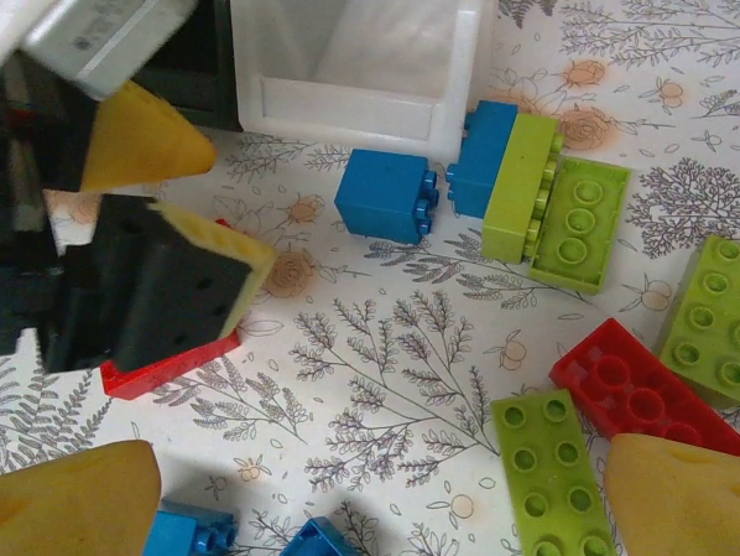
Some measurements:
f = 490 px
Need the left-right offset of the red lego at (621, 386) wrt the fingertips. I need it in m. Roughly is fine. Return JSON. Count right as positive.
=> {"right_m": 0.09}
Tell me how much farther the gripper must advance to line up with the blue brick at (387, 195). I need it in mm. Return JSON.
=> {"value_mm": 151}
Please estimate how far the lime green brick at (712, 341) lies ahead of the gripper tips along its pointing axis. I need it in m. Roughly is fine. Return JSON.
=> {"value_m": 0.09}
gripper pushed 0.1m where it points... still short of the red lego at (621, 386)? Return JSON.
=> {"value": false}
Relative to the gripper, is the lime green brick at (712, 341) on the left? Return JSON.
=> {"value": false}
